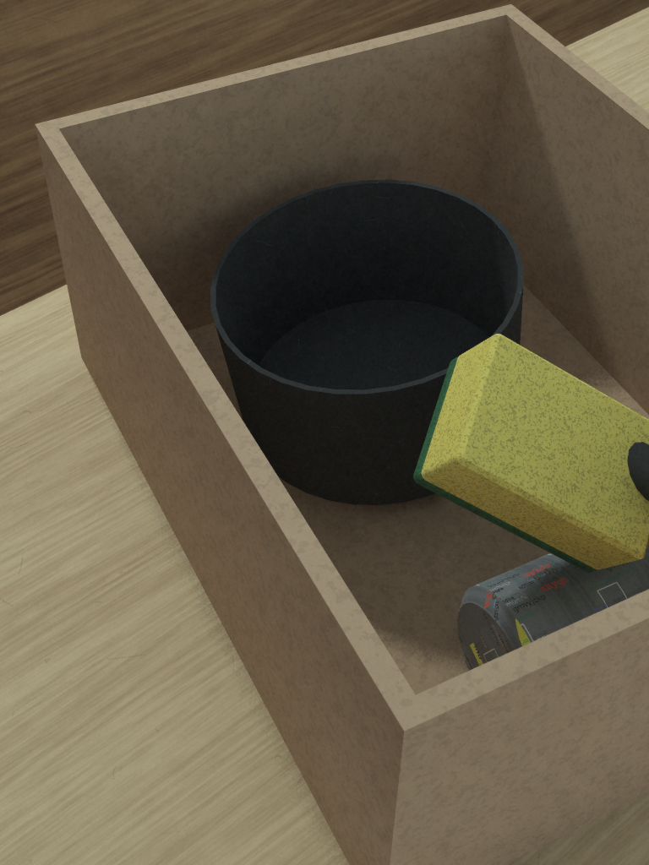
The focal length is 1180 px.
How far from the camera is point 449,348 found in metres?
0.725

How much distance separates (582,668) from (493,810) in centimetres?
9.1

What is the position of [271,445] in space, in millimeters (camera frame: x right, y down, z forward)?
(-29, 7, 656)

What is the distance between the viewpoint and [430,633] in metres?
0.608

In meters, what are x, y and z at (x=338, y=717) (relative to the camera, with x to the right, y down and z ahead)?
(0.005, 0.110, 0.457)

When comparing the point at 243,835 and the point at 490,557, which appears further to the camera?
the point at 490,557

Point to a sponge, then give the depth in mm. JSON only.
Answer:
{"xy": [537, 455], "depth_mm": 498}

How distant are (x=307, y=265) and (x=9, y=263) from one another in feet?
1.727

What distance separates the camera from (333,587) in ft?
1.389

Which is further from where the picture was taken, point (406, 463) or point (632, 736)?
point (406, 463)

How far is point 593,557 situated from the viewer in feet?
1.715

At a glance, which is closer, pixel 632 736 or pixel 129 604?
pixel 632 736

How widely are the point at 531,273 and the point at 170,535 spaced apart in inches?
12.02

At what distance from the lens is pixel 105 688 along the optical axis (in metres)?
0.589

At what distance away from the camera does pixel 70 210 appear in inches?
24.31

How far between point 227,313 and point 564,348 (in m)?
0.225

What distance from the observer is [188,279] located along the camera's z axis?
29.00 inches

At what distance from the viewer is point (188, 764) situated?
22.07 inches
